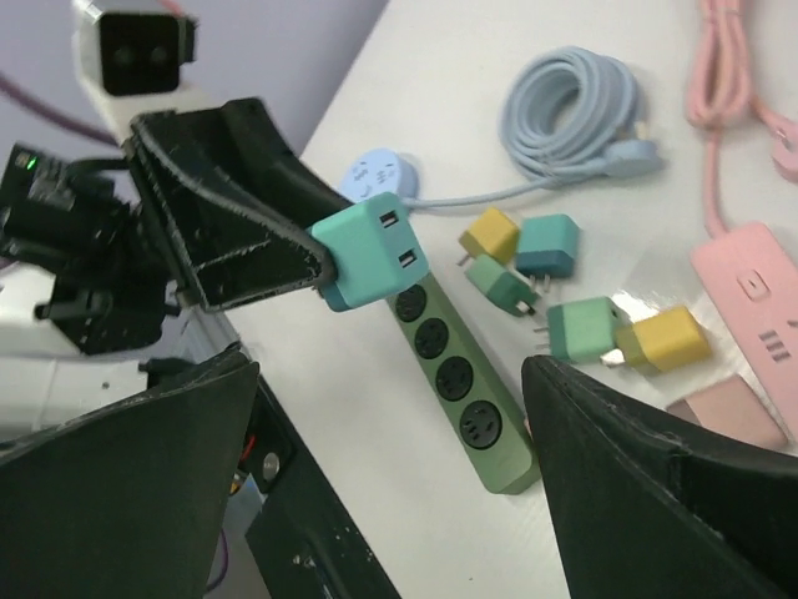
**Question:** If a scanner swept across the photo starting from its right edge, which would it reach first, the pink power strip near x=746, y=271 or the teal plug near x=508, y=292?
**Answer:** the pink power strip

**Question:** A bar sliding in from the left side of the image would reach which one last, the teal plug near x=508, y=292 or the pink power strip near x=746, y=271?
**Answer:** the pink power strip

